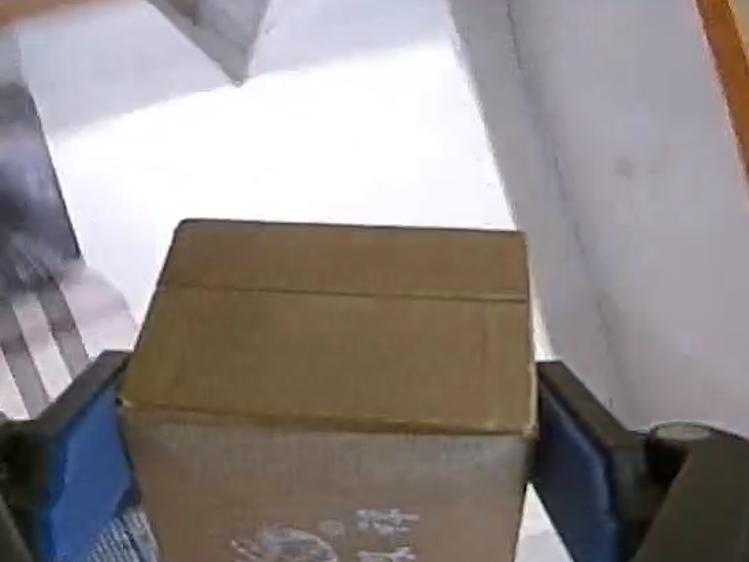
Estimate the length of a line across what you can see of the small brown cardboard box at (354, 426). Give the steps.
Real span ≈ 4.8 cm
Edges: (122, 418), (532, 433)
Apparent span = √((532 - 122)² + (433 - 418)²) = 410 px
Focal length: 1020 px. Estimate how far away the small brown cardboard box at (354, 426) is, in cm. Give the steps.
Distance from the camera = focal length × real span / apparent span = 1020 × 4.8 / 410 = 11.9 cm
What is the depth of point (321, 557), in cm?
12.7
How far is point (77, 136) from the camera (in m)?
0.295
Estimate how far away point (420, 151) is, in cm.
34.2
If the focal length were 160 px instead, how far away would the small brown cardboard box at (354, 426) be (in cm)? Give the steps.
Distance from the camera = focal length × real span / apparent span = 160 × 4.8 / 410 = 1.9 cm
